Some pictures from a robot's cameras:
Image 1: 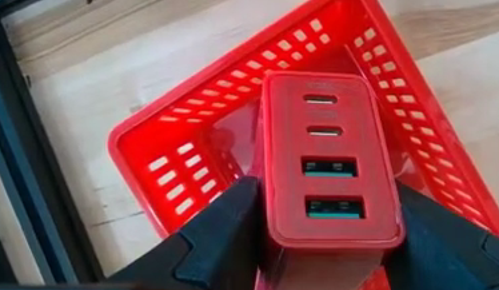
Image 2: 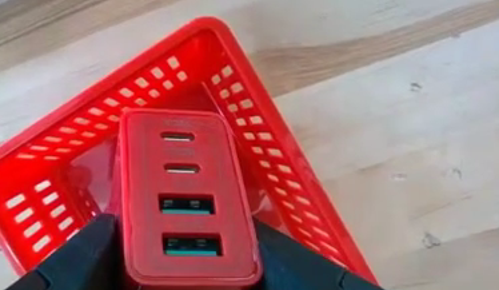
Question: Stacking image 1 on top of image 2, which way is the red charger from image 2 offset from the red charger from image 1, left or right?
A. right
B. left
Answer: B.

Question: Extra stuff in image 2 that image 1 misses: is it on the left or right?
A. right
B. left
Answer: A.

